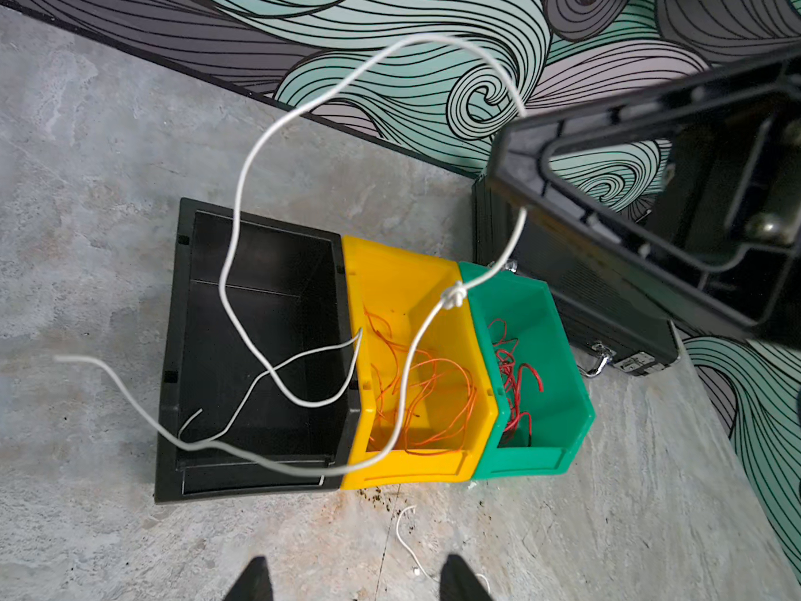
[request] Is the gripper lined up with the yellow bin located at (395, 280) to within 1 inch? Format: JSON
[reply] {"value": false}
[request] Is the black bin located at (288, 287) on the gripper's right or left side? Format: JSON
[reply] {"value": "left"}
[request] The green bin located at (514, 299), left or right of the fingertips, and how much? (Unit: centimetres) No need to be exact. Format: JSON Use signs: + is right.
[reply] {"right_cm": 18}
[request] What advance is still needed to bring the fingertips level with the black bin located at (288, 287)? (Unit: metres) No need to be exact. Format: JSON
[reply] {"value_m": 0.28}
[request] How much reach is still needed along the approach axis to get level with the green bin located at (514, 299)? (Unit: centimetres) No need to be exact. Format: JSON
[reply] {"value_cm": 33}
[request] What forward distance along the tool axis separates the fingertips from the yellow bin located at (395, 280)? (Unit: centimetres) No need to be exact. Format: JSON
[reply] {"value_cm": 29}
